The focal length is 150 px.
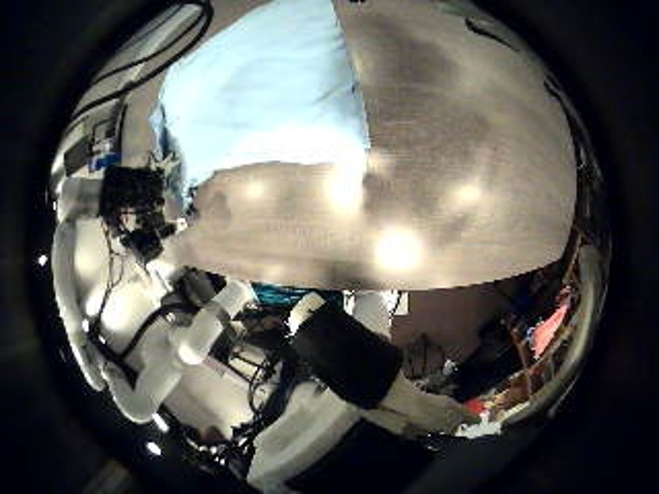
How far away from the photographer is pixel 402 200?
0.637ft

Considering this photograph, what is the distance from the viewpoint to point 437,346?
4.614ft

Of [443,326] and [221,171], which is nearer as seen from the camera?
[221,171]

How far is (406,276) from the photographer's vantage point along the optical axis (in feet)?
0.800

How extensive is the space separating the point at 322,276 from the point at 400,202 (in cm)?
18.8

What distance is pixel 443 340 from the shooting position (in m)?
1.337

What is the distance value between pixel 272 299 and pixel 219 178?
42.2 centimetres

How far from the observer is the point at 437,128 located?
138mm

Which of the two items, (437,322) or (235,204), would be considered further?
(437,322)

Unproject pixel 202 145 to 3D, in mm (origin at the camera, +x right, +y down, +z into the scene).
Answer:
(-241, -194, 222)

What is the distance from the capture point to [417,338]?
1413mm

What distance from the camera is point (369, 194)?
7.99 inches

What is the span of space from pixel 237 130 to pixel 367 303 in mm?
446

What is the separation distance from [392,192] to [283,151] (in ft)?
0.547

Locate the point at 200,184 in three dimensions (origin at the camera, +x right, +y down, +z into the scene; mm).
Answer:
(-272, -130, 271)

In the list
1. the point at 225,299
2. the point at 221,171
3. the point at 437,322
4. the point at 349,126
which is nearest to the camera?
the point at 349,126

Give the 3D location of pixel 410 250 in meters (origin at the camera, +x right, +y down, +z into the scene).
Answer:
(0.135, 0.011, 0.222)

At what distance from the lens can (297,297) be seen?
0.477 m

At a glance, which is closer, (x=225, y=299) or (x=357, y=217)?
(x=357, y=217)

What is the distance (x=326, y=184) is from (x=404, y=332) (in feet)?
5.931

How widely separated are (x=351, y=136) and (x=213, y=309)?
0.561 meters

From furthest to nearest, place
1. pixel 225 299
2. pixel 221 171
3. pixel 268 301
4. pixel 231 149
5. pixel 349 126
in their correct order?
pixel 268 301
pixel 225 299
pixel 221 171
pixel 231 149
pixel 349 126

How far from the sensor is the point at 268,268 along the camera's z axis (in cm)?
32.1
